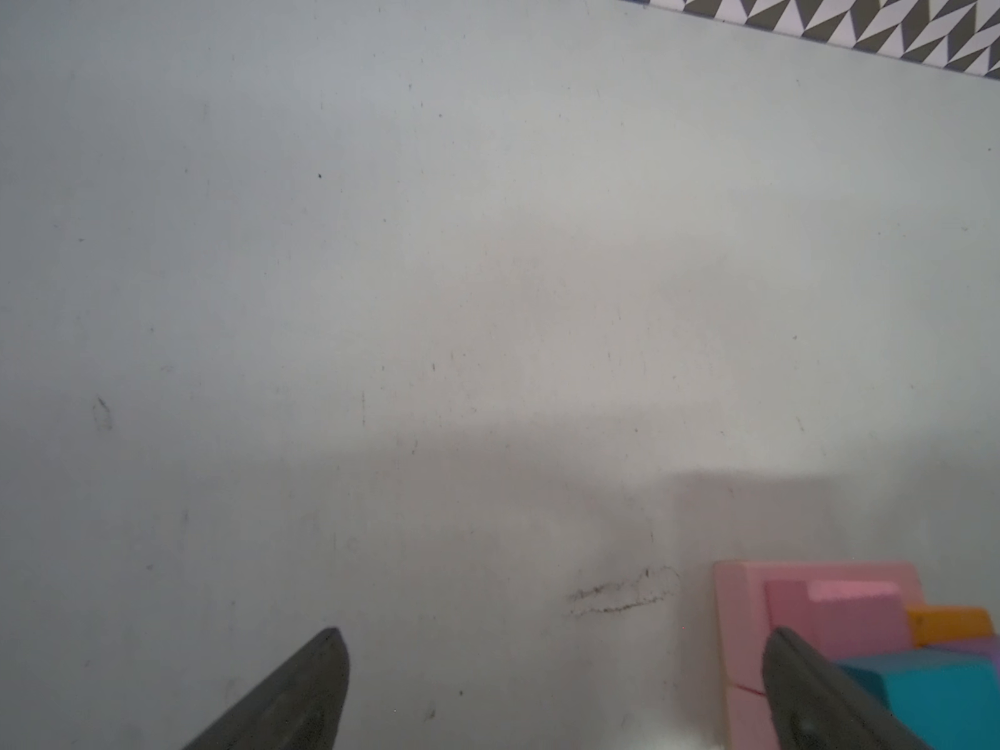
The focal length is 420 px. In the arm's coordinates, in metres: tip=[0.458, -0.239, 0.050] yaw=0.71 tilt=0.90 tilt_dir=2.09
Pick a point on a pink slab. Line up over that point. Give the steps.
Pink slab: pixel (740, 576)
Where the gripper would land: (519, 639)
Offset right in the picture ≈ 0.061 m
Offset up in the picture ≈ 0.016 m
Picture right, in the arm's axes = (cos(yaw), sin(yaw)) = (cos(0.71), sin(0.71)) = (0.758, 0.652)
Picture up, in the arm's axes = (-sin(yaw), cos(yaw)) = (-0.652, 0.758)
Move = offset right × picture right + offset up × picture up = 0.061 × (0.758, 0.652) + 0.016 × (-0.652, 0.758) = (0.036, 0.052) m
Target = tip + move = (0.458, -0.239) + (0.036, 0.052) = (0.494, -0.187) m
Length of the move = √(0.036² + 0.052²) = 0.063 m
Lined up before moving (within 0.02 m)? 0.063 ≥ 0.02, so no
